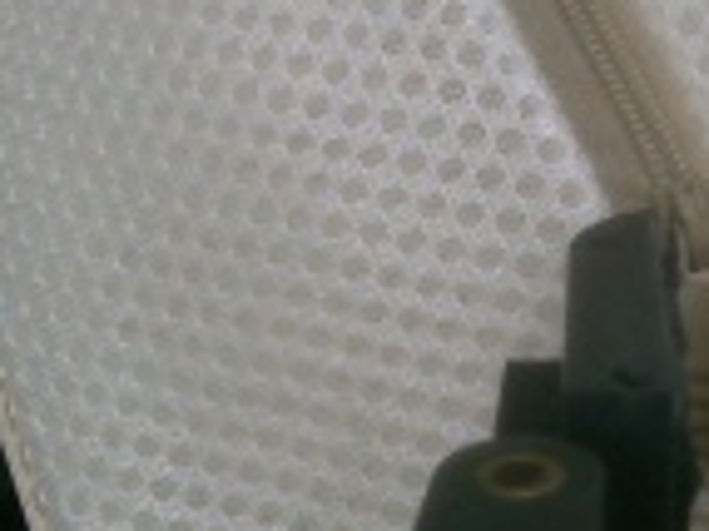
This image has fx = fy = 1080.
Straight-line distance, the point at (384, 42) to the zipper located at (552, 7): 1.8 centimetres.
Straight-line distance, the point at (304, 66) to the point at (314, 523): 4.5 centimetres.
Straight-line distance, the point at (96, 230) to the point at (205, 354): 2.0 centimetres.
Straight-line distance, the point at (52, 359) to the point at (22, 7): 4.0 centimetres.
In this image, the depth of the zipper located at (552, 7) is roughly 10.9 centimetres.
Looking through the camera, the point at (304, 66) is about 11.2 centimetres away.
